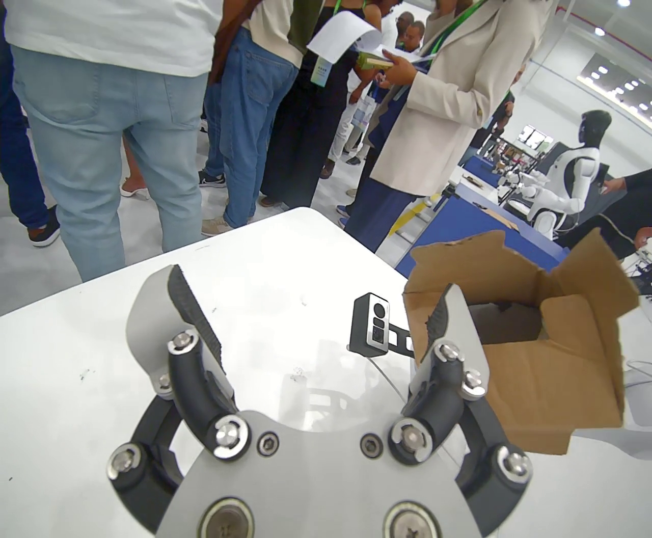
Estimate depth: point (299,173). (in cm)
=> 165.1cm
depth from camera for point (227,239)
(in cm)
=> 51.8cm
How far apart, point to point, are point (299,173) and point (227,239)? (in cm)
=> 129.3cm
